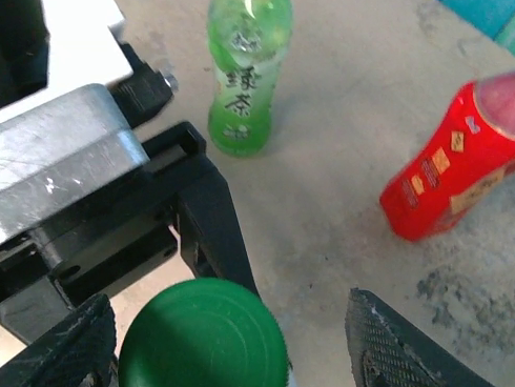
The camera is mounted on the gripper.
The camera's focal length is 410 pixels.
- Which side should I shove the red bottle at (461, 160) from, left or right, so it slides out of the frame across the more distant side edge?
- right
- After turning the image 90 degrees clockwise, is the red bottle at (461, 160) below or above the green bottle at (246, 70)?
- below
